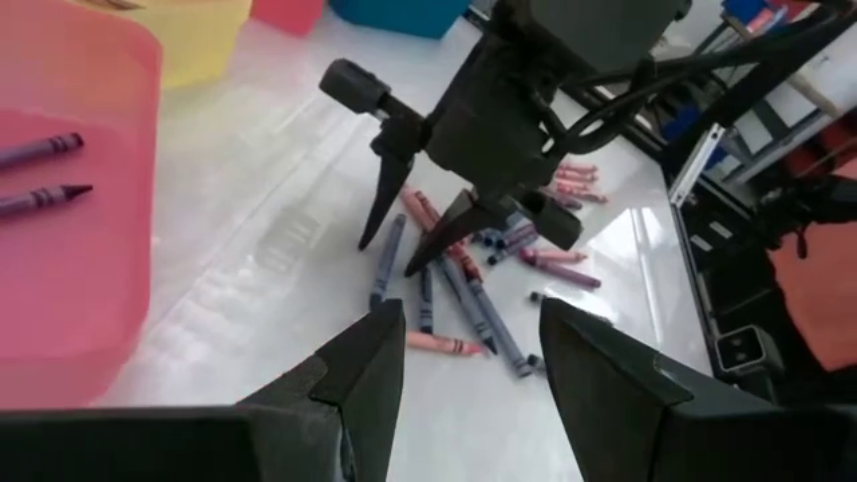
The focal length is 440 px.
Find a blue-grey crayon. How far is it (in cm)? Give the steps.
Position in the image: (506, 343)
Edges: (470, 280), (525, 375)
Size in pixels = sqrt((525 - 470)^2 + (375 - 280)^2) = 110 px
Real size: about 8.2 cm
Depth = focal length * real size / size in pixels = 440 * 8.2 / 110 = 32.8 cm
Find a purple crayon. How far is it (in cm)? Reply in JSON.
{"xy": [67, 142], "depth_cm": 23.3}
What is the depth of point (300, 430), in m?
0.046
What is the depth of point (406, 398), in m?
0.264
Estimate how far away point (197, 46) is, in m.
0.293
